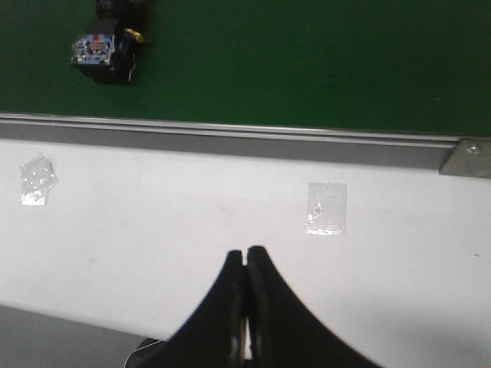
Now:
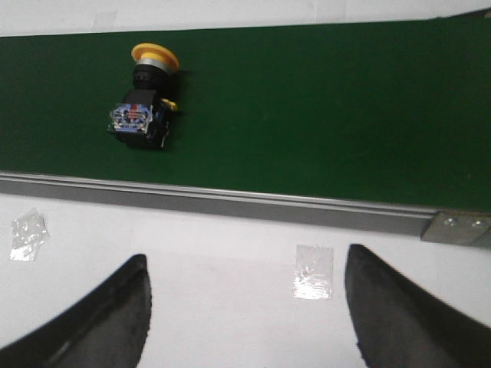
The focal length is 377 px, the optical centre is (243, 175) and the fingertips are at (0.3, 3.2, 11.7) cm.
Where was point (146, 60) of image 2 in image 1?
out of view
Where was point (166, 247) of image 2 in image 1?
[175, 188]
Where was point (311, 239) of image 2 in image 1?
[323, 176]
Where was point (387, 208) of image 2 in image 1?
[405, 137]
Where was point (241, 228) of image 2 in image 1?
[250, 167]
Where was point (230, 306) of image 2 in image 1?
[242, 243]
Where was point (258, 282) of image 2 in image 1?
[270, 220]
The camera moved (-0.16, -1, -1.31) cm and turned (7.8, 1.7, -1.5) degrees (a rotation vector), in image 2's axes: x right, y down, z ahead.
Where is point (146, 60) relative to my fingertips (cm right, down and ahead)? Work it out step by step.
Match in image 1: out of view, so can't triangulate
Depth by eye ≈ 30.3 cm
Right of the camera = (x − centre x) × depth ÷ focal length = (146 − 243) × 30.3 ÷ 377 = -7.8 cm
Down from the camera = (y − centre y) × depth ÷ focal length = (60 − 175) × 30.3 ÷ 377 = -9.2 cm
From the fingertips = (right, down, depth) − fingertips = (-7.8, -9.2, 30.3) − (0.3, 3.2, 11.7) = (-8.1, -12.4, 18.6) cm
Between the fingers? no
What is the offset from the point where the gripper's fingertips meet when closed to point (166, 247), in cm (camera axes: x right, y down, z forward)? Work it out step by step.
Match in image 1: (175, 188)
Lens distortion: small
Without the rotation = (175, 188) rotated by (-7.8, -1.7, 1.5) degrees = (161, 238)
Disparity in y = 238 − 247 = -9 px, too small to triangulate
Depth by eye ≈ 35.1 cm
Right of the camera = (x − centre x) × depth ÷ focal length = (166 − 243) × 35.1 ÷ 377 = -7.2 cm
Down from the camera = (y − centre y) × depth ÷ focal length = (247 − 175) × 35.1 ÷ 377 = 6.7 cm
From the fingertips = (right, down, depth) − fingertips = (-7.2, 6.7, 35.1) − (0.3, 3.2, 11.7) = (-7.5, 3.5, 23.4) cm
Between the fingers? no
